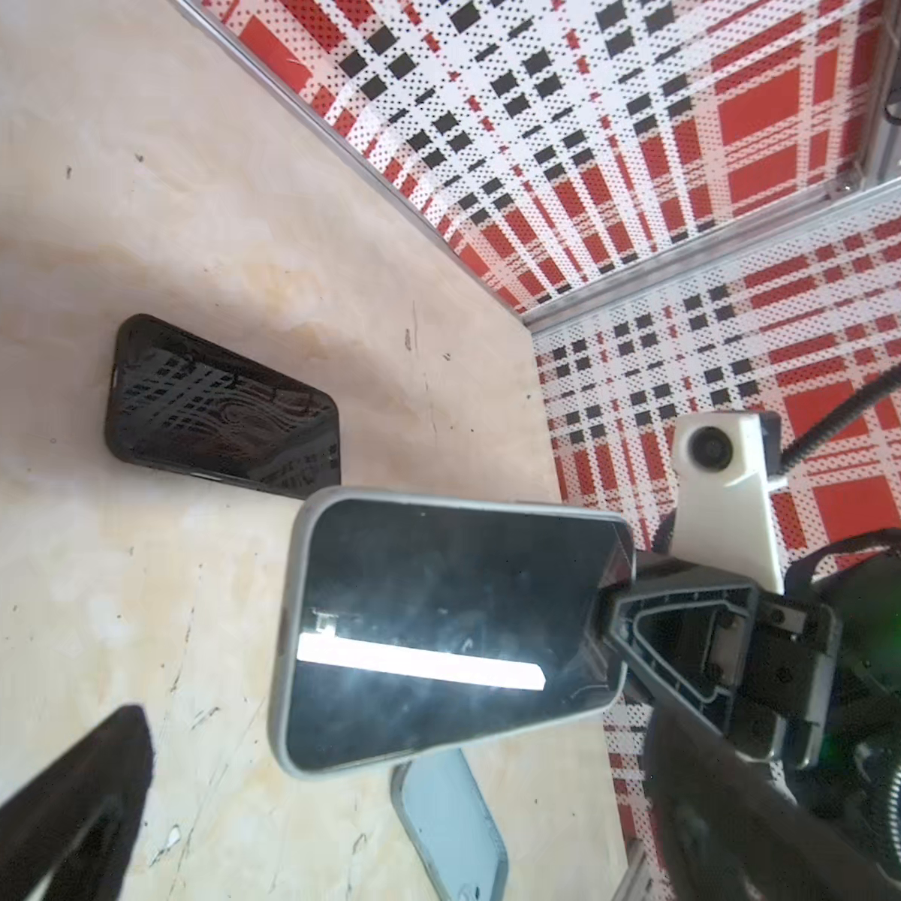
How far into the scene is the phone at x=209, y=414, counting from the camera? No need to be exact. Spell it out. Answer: Two hundred seventy-six millimetres.
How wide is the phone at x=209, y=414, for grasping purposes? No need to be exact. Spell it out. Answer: Seventy-two millimetres.
